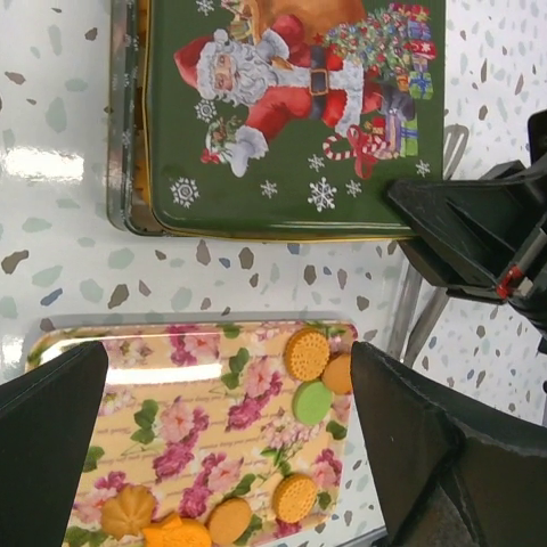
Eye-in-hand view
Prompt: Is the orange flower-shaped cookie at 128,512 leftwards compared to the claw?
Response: yes

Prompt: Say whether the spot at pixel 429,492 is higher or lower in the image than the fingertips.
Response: lower

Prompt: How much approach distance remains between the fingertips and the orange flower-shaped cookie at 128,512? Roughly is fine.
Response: 1 centimetre

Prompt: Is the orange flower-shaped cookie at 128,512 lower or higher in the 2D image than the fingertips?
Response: lower

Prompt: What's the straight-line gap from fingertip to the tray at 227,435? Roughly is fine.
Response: 27 centimetres

